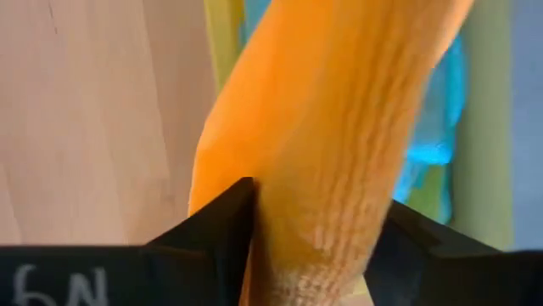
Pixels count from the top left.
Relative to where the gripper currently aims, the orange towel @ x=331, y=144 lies 0 centimetres right and 3 centimetres up.
